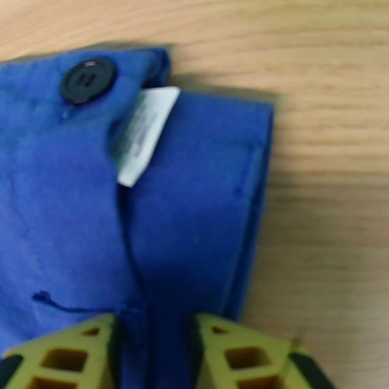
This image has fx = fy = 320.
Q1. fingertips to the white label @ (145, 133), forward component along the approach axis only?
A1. About 3 cm

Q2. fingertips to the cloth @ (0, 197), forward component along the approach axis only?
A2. About 4 cm

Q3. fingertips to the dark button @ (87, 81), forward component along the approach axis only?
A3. About 5 cm

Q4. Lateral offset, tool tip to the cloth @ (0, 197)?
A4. 6 cm left

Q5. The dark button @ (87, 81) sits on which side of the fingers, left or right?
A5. Left

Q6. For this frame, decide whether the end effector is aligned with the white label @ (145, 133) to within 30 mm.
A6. No

